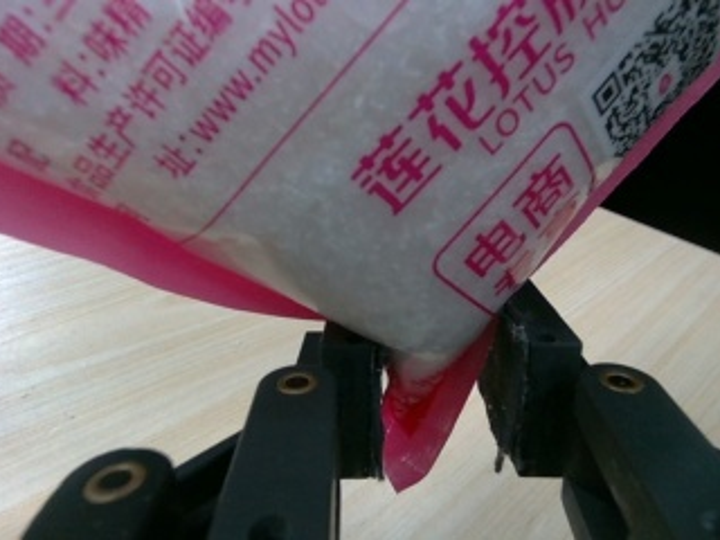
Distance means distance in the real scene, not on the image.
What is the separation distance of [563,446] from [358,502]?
0.081 metres

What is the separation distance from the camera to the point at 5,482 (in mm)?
140

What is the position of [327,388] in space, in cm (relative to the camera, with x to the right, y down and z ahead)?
(-0.5, 1.7, 7.0)

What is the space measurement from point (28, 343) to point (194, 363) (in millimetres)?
62

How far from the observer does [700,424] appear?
0.168m

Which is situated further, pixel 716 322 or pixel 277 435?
pixel 716 322

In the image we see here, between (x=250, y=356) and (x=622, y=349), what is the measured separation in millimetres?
152

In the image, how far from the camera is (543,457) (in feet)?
0.252

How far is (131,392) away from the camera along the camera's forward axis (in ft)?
0.553

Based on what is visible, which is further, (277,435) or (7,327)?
(7,327)

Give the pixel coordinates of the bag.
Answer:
(307, 145)

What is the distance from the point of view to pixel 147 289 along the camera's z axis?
0.217 meters

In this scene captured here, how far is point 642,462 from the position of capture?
54 mm

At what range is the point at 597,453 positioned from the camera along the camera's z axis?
0.061m

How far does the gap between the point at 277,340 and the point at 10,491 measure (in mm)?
90

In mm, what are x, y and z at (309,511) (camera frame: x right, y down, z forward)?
(-5, 25, 50)

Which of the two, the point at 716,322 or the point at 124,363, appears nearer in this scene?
the point at 124,363

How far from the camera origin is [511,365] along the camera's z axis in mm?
76
